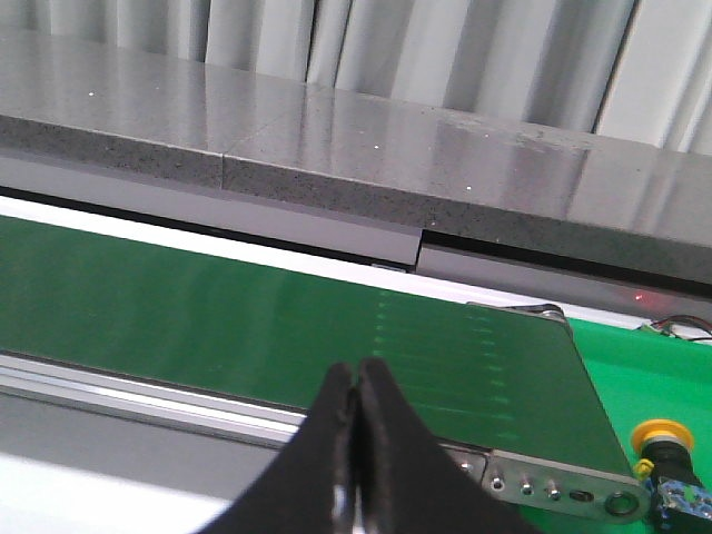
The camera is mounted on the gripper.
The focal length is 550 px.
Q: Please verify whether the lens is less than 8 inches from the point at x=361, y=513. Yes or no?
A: yes
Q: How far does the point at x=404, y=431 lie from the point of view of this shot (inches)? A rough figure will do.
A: 3 inches
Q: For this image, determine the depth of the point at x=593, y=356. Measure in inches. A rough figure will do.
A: 20 inches
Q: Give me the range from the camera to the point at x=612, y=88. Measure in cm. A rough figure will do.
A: 110 centimeters
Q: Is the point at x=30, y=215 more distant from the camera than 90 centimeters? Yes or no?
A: no
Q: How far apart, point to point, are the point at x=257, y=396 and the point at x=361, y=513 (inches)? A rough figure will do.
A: 8 inches
